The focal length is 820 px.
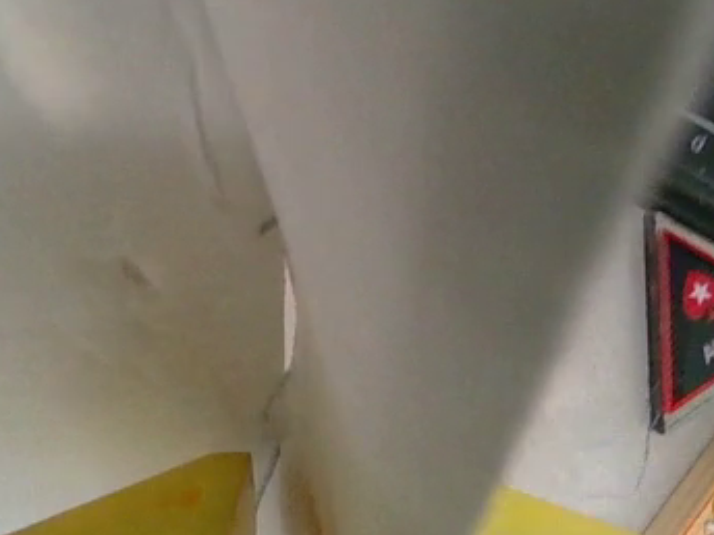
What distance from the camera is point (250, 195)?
0.785ft

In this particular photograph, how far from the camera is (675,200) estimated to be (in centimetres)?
25.9

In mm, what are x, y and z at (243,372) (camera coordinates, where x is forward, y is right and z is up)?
(248, -34, -31)

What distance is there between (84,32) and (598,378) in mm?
194

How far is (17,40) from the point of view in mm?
232

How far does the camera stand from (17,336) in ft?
0.776

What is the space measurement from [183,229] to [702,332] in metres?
0.167

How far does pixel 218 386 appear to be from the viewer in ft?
0.809

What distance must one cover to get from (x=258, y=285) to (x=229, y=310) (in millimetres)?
11

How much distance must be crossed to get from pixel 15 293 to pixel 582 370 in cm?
17.8

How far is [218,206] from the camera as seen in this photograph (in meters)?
0.241

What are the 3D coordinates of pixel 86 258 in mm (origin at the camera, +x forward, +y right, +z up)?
(239, -81, 3)

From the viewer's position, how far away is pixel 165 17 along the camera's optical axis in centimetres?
23.3

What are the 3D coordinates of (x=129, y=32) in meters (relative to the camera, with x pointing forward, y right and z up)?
(0.233, -0.067, 0.070)

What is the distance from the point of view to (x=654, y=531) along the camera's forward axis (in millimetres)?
275

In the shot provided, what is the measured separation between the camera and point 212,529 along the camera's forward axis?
75 millimetres

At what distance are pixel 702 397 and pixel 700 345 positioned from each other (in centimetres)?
1.6
